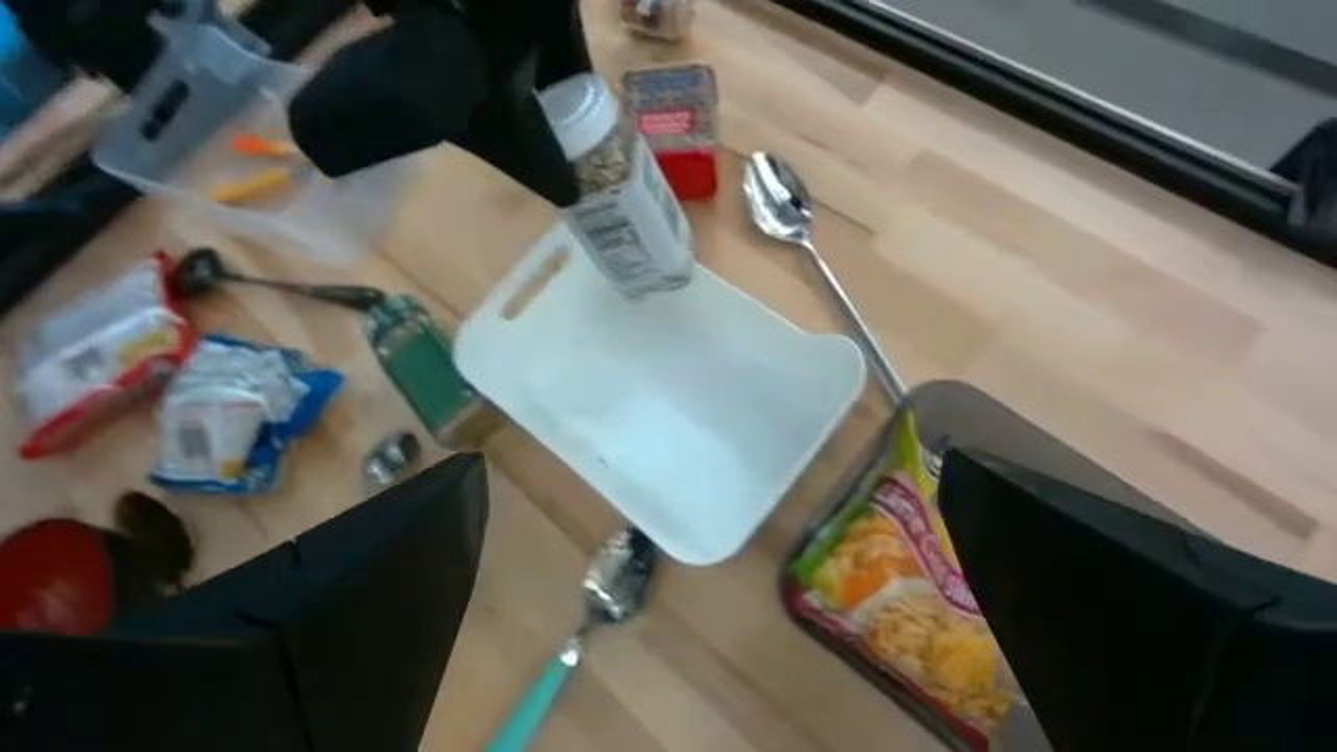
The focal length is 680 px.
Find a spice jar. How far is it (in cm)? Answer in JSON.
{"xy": [623, 218], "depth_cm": 31.2}
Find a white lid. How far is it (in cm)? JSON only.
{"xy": [577, 103], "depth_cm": 28.6}
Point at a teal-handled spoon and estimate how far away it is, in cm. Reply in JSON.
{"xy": [619, 573], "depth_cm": 38.2}
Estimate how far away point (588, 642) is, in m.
0.387
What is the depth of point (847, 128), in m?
0.481
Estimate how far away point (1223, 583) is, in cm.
6.6
